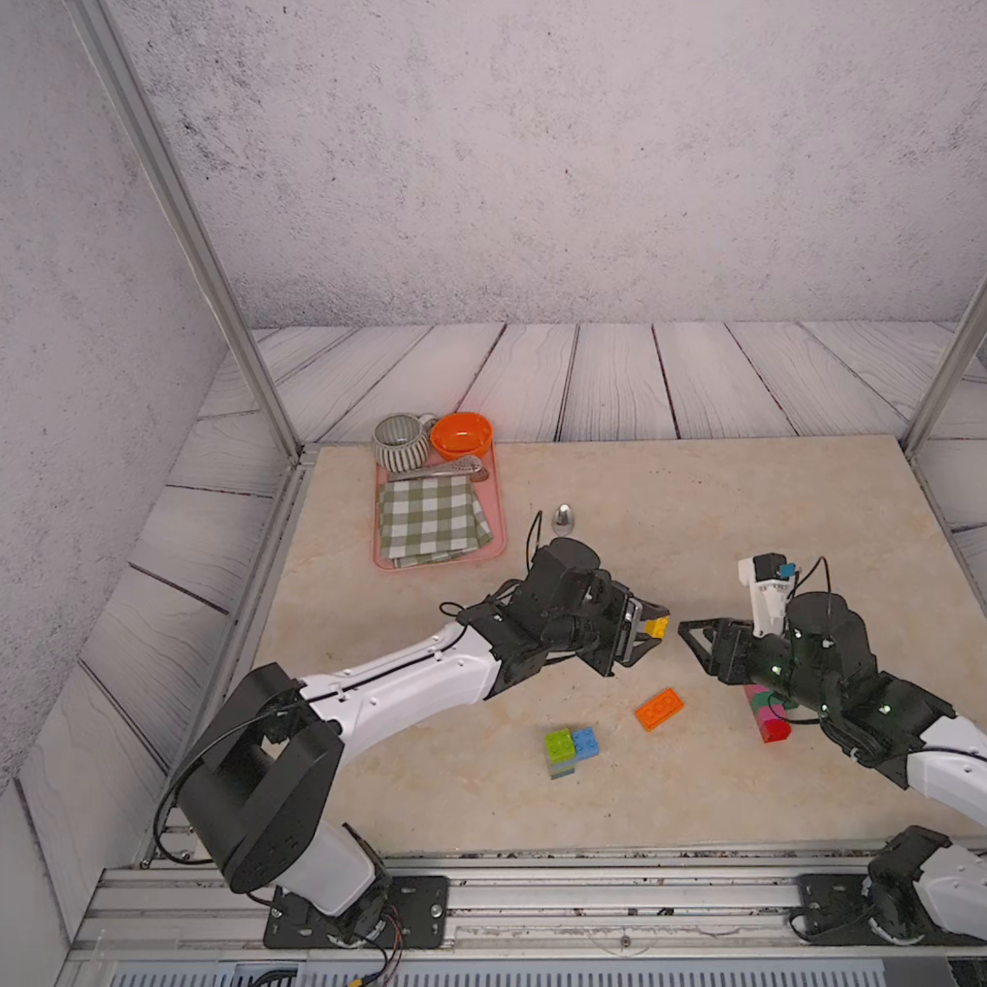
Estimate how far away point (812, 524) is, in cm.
112.0
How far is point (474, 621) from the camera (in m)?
0.622
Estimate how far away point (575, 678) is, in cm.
93.8
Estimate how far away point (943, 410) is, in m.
1.179
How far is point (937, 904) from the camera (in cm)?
61.4
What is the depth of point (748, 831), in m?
0.809
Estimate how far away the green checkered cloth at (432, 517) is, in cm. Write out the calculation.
Opposite edges: (379, 527), (484, 507)
Real size: about 18.1 cm
Size in pixels = sqrt((484 - 379)^2 + (527 - 507)^2) = 107 px
Focal length: about 660 px
Depth = focal length * real size / size in pixels = 660 * 18.1 / 107 = 111.6 cm
